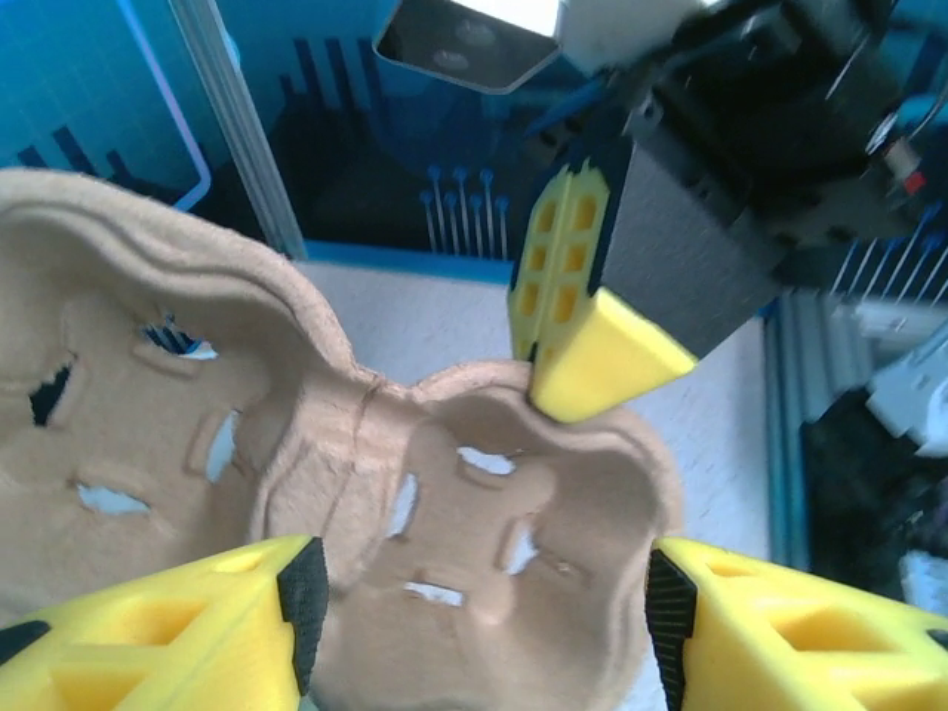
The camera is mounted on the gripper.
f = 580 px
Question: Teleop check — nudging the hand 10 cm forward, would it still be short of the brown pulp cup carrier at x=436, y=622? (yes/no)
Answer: no

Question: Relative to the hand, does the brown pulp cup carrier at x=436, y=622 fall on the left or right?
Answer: left

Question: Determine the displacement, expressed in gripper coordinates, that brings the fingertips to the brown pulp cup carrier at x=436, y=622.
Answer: 1.4 cm left; 8.0 cm down; 5.2 cm forward

